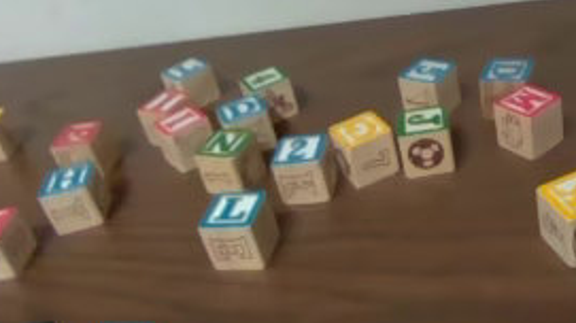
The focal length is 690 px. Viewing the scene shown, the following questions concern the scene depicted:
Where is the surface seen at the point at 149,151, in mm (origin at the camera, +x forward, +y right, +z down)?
(525, -97, -8)

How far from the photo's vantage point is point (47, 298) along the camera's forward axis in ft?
1.35

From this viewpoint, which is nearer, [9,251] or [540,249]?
[540,249]

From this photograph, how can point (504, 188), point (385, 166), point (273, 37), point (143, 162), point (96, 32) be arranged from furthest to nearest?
point (96, 32) > point (273, 37) > point (143, 162) > point (385, 166) > point (504, 188)

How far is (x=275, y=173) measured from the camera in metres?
0.41

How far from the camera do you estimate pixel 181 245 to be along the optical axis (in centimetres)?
42.0

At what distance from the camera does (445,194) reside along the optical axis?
389mm

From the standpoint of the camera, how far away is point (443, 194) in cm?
39.0

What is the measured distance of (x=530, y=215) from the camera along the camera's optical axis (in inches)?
14.00

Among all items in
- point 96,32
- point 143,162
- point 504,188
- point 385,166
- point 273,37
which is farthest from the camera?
point 96,32

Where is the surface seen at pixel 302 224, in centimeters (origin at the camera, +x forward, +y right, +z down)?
(40.3, 1.0, 3.6)

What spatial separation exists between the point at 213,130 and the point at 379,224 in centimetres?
14.9

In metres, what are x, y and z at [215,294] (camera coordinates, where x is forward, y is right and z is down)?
(0.376, -0.036, 0.069)

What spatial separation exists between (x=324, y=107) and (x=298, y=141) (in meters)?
0.10

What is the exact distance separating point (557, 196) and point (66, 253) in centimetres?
29.0

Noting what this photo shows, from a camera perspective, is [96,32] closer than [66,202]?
No

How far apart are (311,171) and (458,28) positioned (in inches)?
9.38

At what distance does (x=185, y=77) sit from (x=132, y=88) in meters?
0.10

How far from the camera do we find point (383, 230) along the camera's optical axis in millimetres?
380

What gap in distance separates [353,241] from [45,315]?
0.558 ft

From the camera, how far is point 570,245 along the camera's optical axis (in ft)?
1.02

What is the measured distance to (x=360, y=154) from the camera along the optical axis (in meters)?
0.40

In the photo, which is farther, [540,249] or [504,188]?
[504,188]
